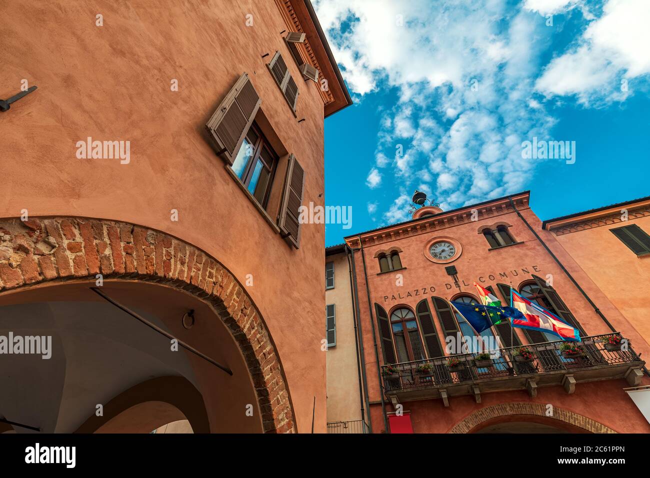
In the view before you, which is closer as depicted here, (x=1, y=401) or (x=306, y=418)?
(x=306, y=418)

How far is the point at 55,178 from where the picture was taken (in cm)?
195

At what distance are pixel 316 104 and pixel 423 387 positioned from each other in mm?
9266

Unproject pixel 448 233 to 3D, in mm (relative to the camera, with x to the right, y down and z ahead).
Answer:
(5784, -245, 15047)

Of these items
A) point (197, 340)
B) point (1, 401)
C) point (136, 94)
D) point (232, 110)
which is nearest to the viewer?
point (136, 94)

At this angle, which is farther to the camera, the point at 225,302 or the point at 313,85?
the point at 313,85

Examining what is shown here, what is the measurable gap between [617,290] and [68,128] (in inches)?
597

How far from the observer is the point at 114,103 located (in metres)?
2.49

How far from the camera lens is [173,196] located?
9.21 ft

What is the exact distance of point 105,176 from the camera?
226cm

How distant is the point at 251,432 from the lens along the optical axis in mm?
3320

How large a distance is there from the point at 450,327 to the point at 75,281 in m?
12.1

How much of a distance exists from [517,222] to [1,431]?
1702 cm

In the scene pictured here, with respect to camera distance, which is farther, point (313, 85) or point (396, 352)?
point (396, 352)

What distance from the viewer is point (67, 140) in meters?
2.06

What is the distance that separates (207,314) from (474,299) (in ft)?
39.2

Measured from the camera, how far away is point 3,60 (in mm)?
1864

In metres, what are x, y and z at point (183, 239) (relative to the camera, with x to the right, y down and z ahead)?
(-1.22, 0.01, 2.78)

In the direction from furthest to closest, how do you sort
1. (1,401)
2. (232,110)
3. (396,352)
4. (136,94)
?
(396,352), (1,401), (232,110), (136,94)

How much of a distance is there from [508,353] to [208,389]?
10.2m

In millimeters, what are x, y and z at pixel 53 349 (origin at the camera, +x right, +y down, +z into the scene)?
(-3864, 1575, 4578)

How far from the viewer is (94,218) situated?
2.12 metres

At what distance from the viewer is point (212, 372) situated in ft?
11.4
